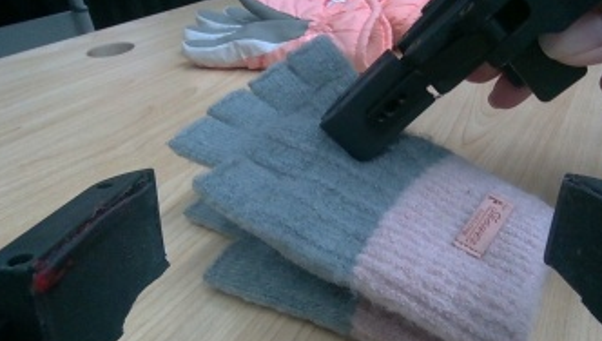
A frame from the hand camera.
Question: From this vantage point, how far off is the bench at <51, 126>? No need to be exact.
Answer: about 0.30 metres

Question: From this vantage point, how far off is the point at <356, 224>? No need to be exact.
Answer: about 0.14 metres

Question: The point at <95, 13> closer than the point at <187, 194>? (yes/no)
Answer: no

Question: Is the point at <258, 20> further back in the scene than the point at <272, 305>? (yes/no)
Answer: yes

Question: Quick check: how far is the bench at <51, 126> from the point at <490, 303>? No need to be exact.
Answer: about 0.31 metres

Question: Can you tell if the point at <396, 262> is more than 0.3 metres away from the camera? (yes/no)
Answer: no

